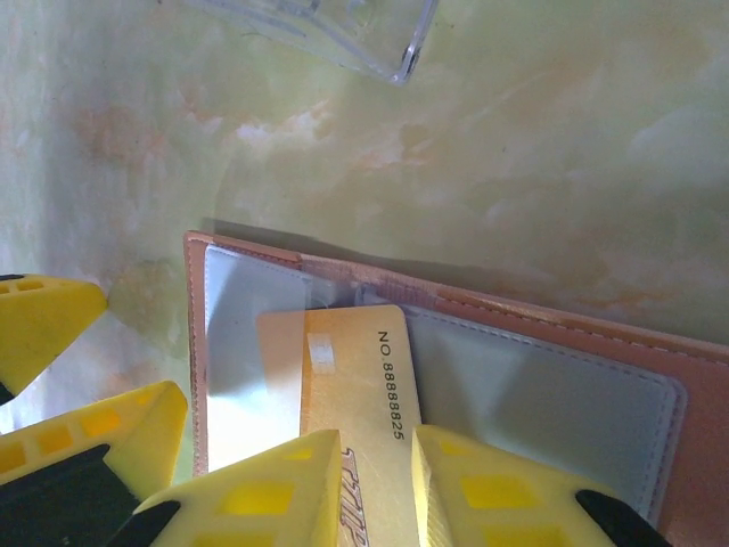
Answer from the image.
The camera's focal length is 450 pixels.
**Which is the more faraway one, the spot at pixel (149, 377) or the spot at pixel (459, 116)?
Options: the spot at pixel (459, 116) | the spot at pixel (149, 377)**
the spot at pixel (149, 377)

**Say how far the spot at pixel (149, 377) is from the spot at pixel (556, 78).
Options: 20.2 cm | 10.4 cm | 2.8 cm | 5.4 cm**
20.2 cm

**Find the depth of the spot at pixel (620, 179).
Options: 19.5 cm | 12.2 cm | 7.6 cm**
7.6 cm

